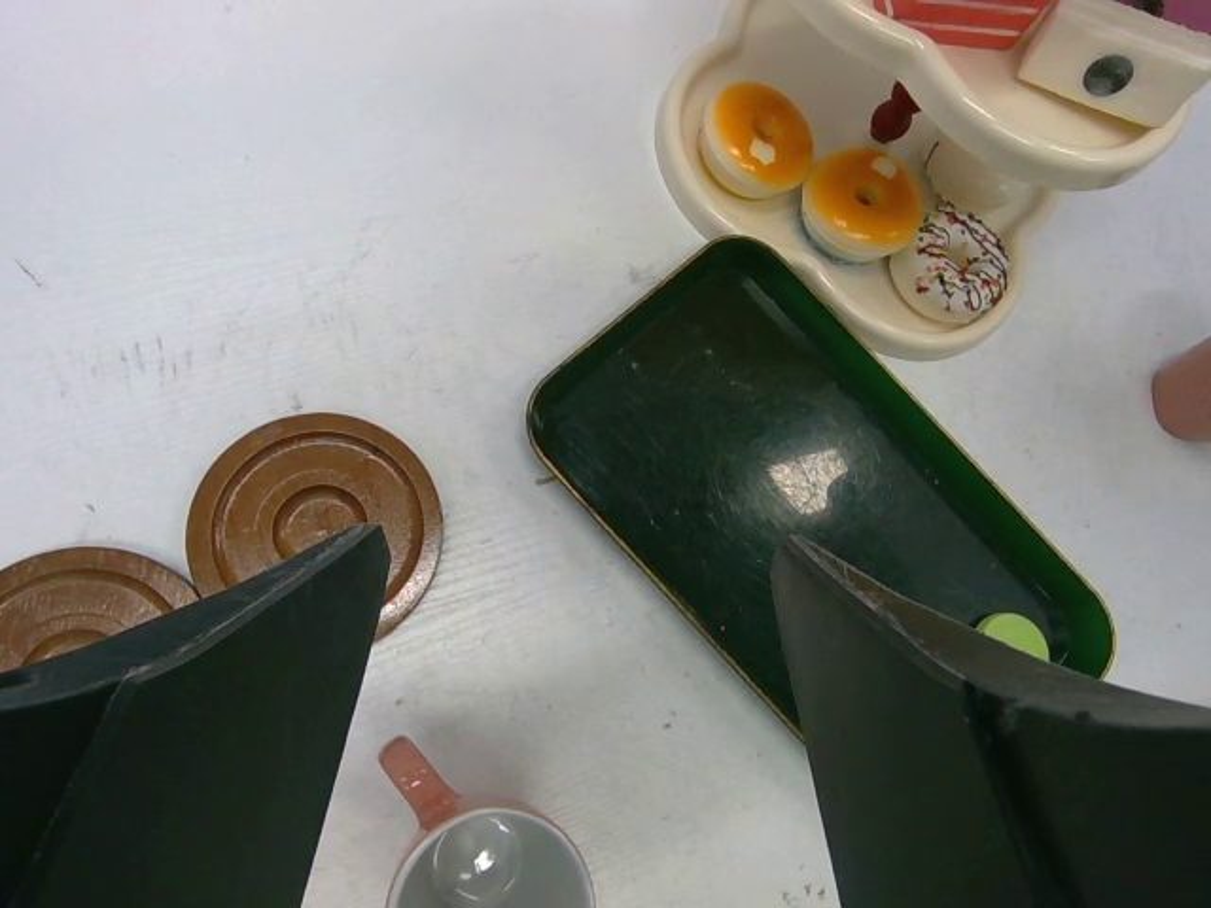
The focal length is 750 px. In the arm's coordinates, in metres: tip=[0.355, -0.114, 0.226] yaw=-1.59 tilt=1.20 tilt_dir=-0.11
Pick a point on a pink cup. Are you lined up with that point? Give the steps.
Pink cup: at (553, 874)
Going straight down, the gripper lands at: (485, 630)
Error right in the picture ~ 0.023 m
Error up in the picture ~ -0.090 m
Picture right, in the arm's axes = (cos(yaw), sin(yaw)) = (cos(-1.59), sin(-1.59)) = (-0.019, -1.000)
Picture up, in the arm's axes = (-sin(yaw), cos(yaw)) = (1.000, -0.019)
Move = error right * picture right + error up * picture up = 0.023 * (-0.019, -1.000) + (-0.090) * (1.000, -0.019) = (-0.090, -0.021) m
Target = tip + move = (0.355, -0.114) + (-0.090, -0.021) = (0.265, -0.135) m
Distance to move = sqrt((-0.090)**2 + (-0.021)**2) = 0.092 m
Lined up (within 0.02 m)? 0.092 >= 0.02, so no
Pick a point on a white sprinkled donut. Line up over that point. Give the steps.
White sprinkled donut: at (952, 273)
Going straight down, the gripper lands at: (485, 630)
Error right in the picture ~ 0.247 m
Error up in the picture ~ 0.204 m
Picture right, in the arm's axes = (cos(yaw), sin(yaw)) = (cos(-1.59), sin(-1.59)) = (-0.019, -1.000)
Picture up, in the arm's axes = (-sin(yaw), cos(yaw)) = (1.000, -0.019)
Move = error right * picture right + error up * picture up = 0.247 * (-0.019, -1.000) + 0.204 * (1.000, -0.019) = (0.199, -0.251) m
Target = tip + move = (0.355, -0.114) + (0.199, -0.251) = (0.554, -0.365) m
Distance to move = sqrt(0.199**2 + (-0.251)**2) = 0.320 m
Already lined up (within 0.02 m)? 0.320 >= 0.02, so no
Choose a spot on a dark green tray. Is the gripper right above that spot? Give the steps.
Dark green tray: at (725, 424)
Going straight down, the gripper lands at: (485, 630)
Error right in the picture ~ 0.120 m
Error up in the picture ~ 0.111 m
Picture right, in the arm's axes = (cos(yaw), sin(yaw)) = (cos(-1.59), sin(-1.59)) = (-0.019, -1.000)
Picture up, in the arm's axes = (-sin(yaw), cos(yaw)) = (1.000, -0.019)
Move = error right * picture right + error up * picture up = 0.120 * (-0.019, -1.000) + 0.111 * (1.000, -0.019) = (0.109, -0.122) m
Target = tip + move = (0.355, -0.114) + (0.109, -0.122) = (0.464, -0.236) m
Distance to move = sqrt(0.109**2 + (-0.122)**2) = 0.164 m
Lined up (within 0.02 m)? 0.164 >= 0.02, so no
